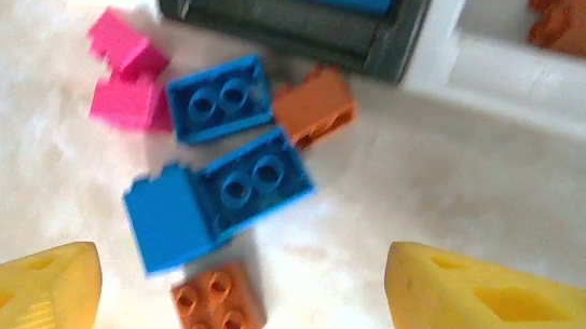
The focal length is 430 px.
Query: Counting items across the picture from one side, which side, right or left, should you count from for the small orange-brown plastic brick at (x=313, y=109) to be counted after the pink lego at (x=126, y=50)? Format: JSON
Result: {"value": "left"}
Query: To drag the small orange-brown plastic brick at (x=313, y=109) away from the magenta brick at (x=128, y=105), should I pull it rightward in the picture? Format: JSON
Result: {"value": "yes"}
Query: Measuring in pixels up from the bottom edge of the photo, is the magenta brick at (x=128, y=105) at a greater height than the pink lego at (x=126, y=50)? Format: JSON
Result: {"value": "no"}
